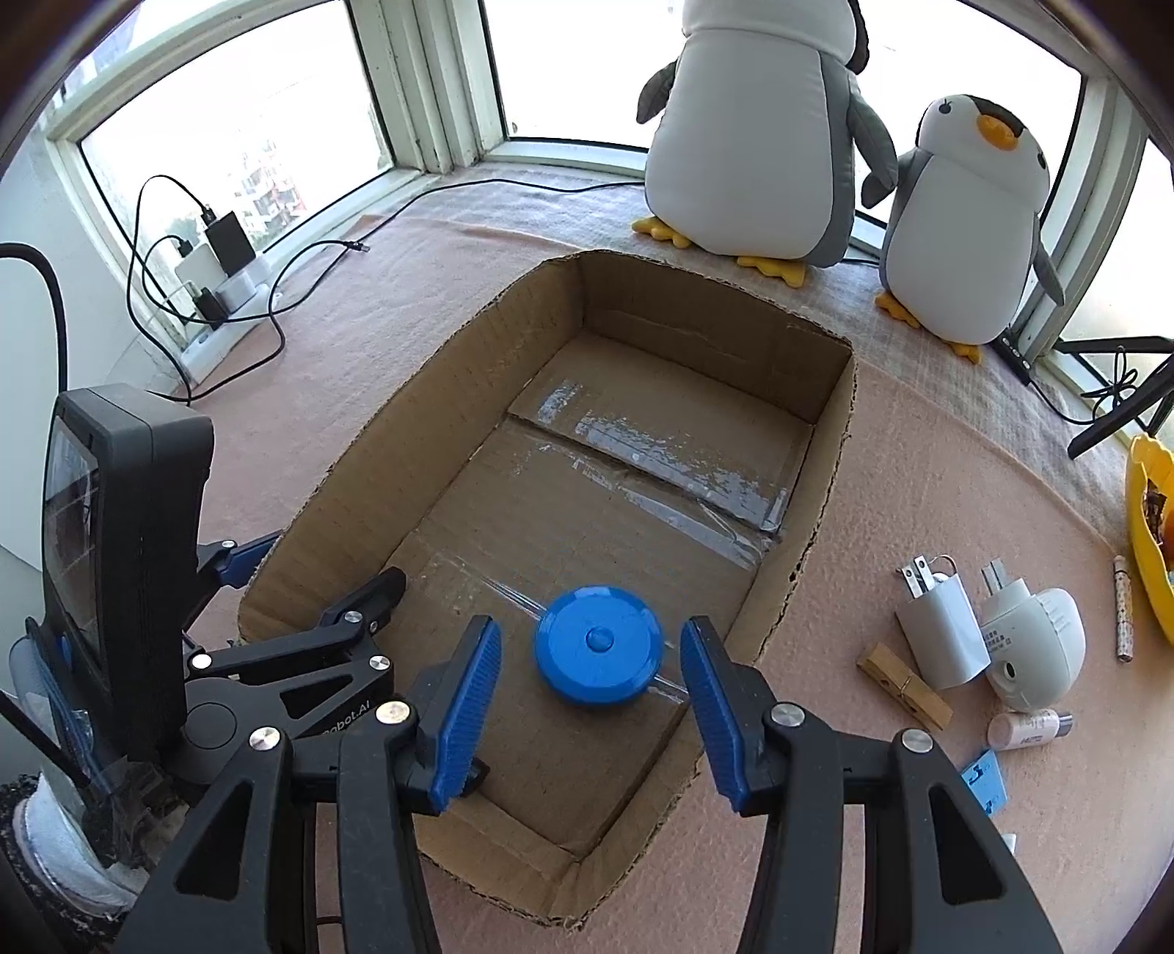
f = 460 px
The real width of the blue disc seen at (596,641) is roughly 4.7 cm.
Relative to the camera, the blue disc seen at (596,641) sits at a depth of 16.1 cm.
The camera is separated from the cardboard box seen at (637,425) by 23.1 cm.
